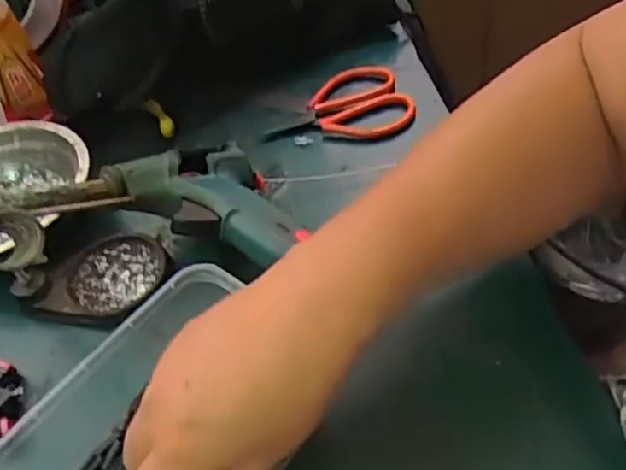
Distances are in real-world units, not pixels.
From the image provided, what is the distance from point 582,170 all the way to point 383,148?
17.7 centimetres

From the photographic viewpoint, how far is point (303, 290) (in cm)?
26.1

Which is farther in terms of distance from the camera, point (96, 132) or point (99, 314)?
point (96, 132)

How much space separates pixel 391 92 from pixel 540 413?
26.2 cm

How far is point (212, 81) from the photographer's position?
1.875 feet

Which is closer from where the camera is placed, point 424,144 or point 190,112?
point 424,144

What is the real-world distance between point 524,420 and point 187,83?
400mm

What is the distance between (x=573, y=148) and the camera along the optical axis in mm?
312

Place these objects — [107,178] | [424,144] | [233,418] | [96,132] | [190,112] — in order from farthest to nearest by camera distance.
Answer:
1. [190,112]
2. [96,132]
3. [107,178]
4. [424,144]
5. [233,418]

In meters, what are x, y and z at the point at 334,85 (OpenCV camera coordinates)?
(0.017, -0.117, 0.499)

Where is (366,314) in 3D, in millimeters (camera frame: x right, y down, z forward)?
(22, 33, 264)

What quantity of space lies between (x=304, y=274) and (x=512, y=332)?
0.147 m

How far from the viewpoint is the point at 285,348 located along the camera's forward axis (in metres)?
0.256

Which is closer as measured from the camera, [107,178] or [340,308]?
[340,308]

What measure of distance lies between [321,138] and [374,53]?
9.9 cm

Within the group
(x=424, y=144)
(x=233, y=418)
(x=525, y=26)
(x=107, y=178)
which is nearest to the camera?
(x=233, y=418)

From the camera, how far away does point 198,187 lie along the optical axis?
1.284 ft

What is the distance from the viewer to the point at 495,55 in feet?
2.903

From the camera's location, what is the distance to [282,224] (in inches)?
14.46

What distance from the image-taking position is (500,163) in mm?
306

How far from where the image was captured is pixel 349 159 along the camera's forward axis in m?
0.470

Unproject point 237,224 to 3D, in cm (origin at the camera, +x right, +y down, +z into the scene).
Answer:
(-4.3, -0.6, 37.2)

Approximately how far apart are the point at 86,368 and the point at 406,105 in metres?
0.292
